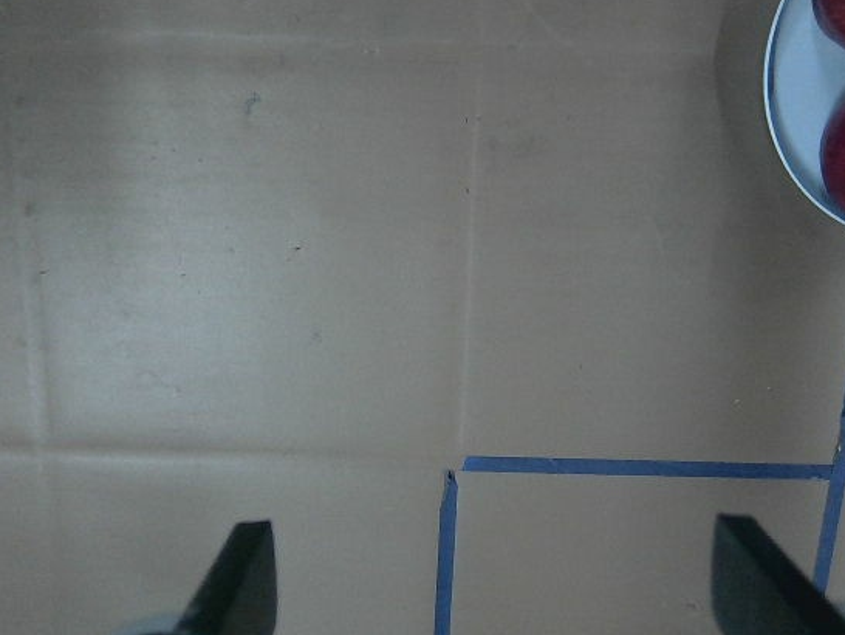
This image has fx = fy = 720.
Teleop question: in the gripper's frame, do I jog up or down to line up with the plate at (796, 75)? up
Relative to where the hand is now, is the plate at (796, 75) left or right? right
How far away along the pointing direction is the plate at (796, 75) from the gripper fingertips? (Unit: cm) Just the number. 23
